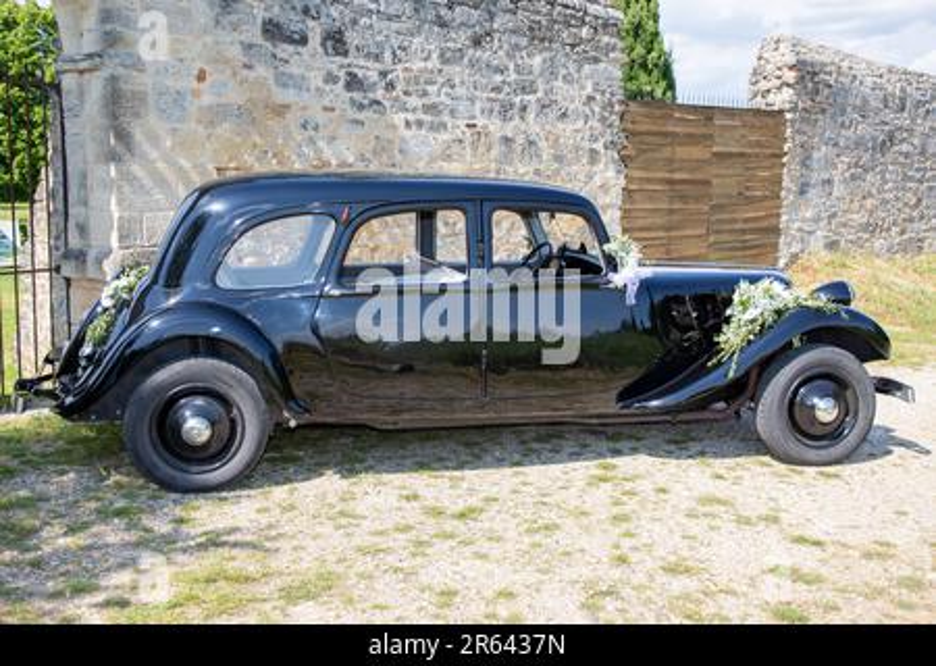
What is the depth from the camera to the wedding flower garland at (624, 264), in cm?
498.8
